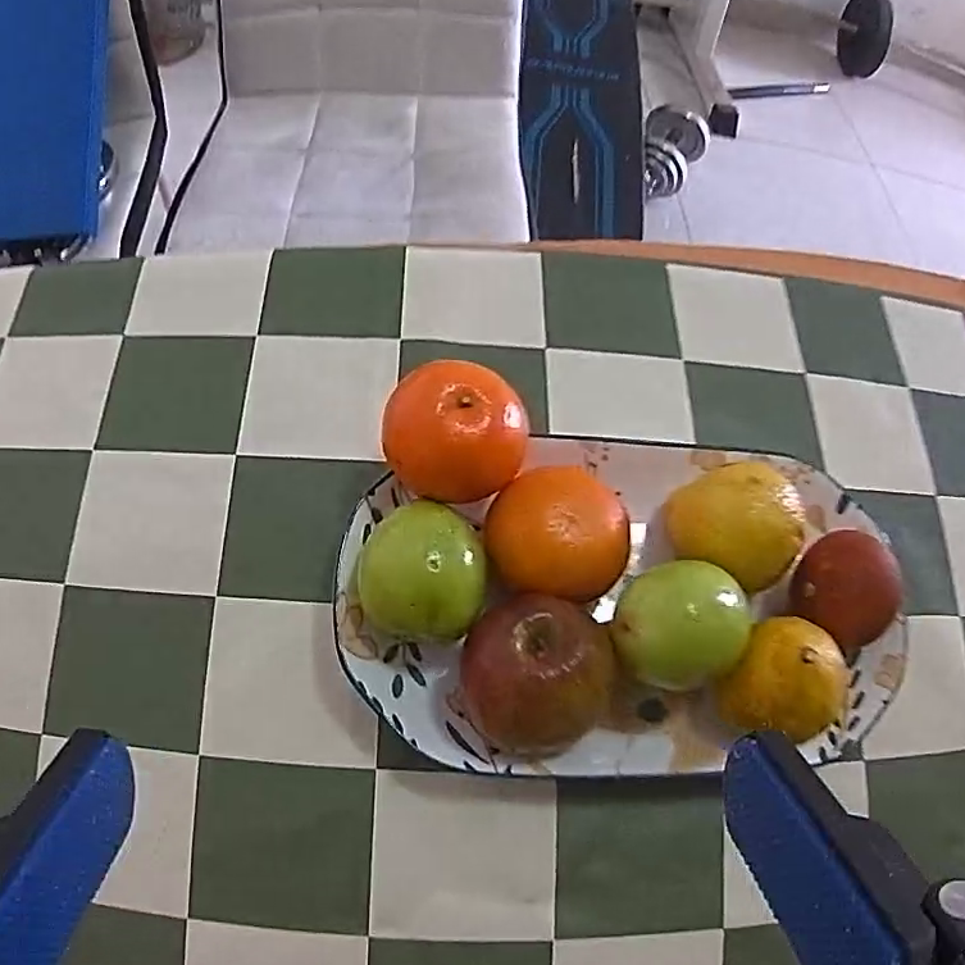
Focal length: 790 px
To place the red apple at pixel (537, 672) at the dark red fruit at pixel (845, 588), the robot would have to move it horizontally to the right in the image.
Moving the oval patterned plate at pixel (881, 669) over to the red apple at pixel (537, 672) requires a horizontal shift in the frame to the left.
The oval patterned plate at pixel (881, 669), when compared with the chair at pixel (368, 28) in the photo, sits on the right.
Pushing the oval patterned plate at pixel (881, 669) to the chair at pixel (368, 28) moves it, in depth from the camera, farther
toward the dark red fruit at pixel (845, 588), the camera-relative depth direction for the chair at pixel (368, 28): closer
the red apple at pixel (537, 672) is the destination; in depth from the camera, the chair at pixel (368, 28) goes closer
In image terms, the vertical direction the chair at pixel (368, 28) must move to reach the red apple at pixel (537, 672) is down.
